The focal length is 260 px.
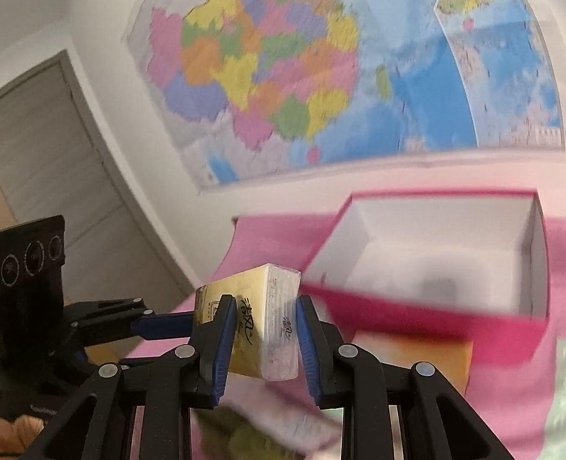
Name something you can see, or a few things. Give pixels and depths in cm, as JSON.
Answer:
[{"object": "glossy rectangular tissue pack", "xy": [261, 327], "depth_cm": 10.7}]

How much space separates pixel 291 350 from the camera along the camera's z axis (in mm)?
110

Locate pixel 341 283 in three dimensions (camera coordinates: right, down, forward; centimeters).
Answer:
(8.9, 8.0, 38.1)

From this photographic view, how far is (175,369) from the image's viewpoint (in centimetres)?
6.3

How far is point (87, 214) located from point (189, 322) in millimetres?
1340

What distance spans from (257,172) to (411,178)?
0.351 meters

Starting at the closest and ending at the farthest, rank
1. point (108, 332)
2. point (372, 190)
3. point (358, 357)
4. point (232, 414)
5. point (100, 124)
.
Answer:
point (358, 357), point (108, 332), point (232, 414), point (372, 190), point (100, 124)

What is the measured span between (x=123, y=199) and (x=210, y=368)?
1449 millimetres

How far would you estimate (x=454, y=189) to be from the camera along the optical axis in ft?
0.916

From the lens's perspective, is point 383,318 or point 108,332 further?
point 383,318

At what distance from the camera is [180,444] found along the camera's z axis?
39 millimetres

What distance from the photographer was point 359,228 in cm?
41.0

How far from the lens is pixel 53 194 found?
94.6cm

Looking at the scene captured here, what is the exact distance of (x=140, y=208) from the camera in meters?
1.290

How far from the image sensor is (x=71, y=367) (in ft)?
0.300

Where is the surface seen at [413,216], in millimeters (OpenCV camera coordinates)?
(194, -21, 347)

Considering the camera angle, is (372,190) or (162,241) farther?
(162,241)

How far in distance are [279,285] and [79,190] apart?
1441 mm
